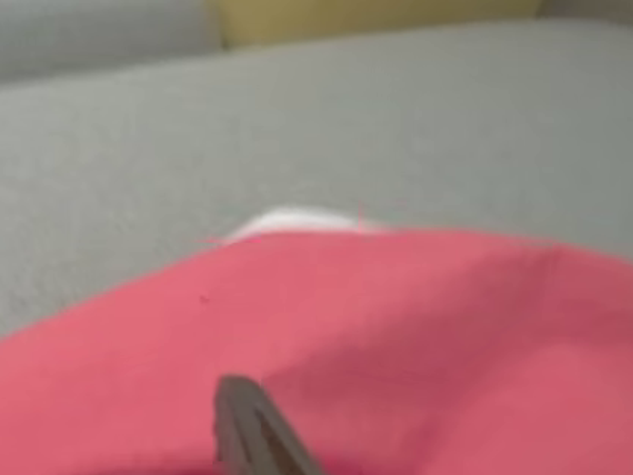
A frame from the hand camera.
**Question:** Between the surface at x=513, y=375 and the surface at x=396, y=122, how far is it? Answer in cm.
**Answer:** 21.2 cm

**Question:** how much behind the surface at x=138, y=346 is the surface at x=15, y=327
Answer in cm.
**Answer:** 4.1 cm

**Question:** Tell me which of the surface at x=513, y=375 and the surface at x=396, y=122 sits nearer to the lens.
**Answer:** the surface at x=513, y=375

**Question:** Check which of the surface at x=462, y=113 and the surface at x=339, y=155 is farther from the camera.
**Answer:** the surface at x=462, y=113

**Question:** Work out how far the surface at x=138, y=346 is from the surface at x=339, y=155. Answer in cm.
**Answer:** 20.0 cm

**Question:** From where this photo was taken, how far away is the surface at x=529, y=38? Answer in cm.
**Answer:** 59.6 cm

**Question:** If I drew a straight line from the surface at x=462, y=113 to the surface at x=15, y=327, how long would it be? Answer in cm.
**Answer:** 28.3 cm

